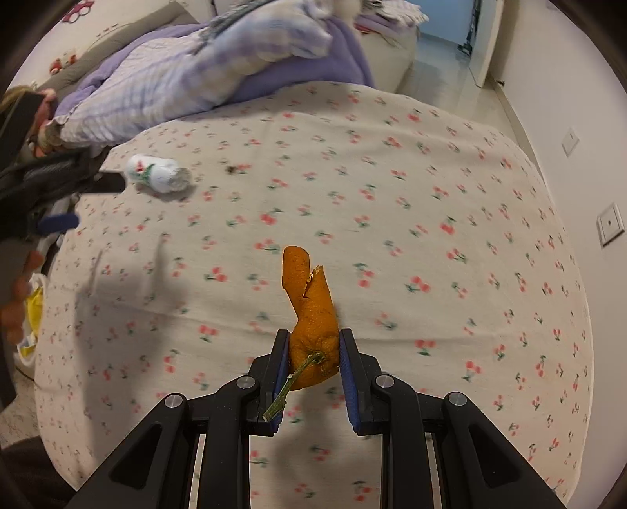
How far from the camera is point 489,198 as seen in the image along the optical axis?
0.636ft

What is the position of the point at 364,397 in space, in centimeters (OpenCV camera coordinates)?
(1.6, 3.8, 6.9)

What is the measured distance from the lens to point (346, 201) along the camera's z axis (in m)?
0.20

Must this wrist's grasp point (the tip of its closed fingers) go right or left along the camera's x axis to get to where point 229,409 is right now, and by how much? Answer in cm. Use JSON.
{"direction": "left", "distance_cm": 2.7}

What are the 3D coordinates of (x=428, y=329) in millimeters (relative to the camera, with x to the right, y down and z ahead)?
(79, 37, 153)

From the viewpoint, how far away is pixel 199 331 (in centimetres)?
15.9

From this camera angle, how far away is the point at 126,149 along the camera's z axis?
29.0cm

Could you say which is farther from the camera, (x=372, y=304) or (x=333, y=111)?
(x=333, y=111)

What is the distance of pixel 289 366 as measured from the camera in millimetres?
97

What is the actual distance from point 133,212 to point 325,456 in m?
0.30

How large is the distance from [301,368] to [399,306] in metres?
0.10

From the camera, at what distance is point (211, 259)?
18.1 centimetres

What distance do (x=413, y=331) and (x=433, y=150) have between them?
7.66 inches

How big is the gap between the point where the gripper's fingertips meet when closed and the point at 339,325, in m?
0.03

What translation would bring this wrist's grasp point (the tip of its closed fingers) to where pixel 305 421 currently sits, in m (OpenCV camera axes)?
(-0.007, 0.056, 0.006)

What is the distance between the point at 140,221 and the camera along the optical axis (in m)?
0.21

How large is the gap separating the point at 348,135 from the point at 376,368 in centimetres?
23.6

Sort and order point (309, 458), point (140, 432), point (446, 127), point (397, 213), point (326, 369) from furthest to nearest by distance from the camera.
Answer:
point (446, 127), point (397, 213), point (309, 458), point (326, 369), point (140, 432)

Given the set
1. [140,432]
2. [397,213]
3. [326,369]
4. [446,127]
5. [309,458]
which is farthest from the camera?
[446,127]

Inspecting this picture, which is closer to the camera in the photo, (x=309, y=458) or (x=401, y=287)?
(x=309, y=458)

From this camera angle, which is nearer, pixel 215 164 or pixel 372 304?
pixel 372 304

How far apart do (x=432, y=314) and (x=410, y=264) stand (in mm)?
41

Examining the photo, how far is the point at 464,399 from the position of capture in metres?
0.06

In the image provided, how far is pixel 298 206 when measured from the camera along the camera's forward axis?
198 millimetres

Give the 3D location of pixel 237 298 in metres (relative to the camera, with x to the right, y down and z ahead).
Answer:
(-0.056, 0.016, 0.167)

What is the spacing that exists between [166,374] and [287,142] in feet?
0.81

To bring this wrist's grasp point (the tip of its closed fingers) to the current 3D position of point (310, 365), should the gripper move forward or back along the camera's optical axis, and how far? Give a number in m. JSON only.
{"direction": "back", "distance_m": 0.030}
